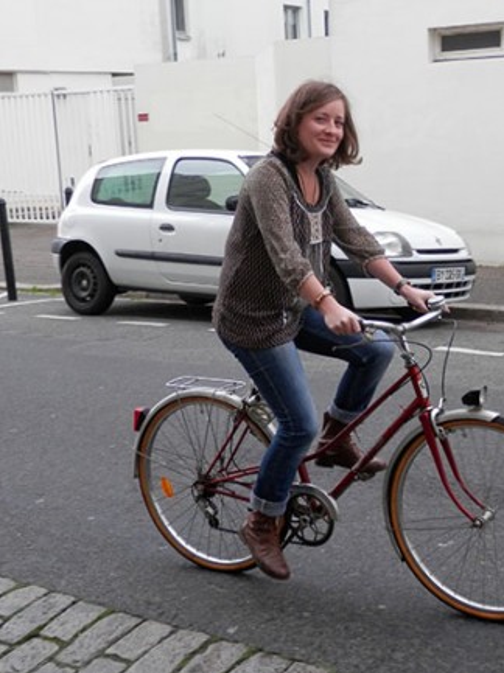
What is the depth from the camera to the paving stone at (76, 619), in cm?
413.7
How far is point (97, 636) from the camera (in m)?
3.996
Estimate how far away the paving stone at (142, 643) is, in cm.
396.9
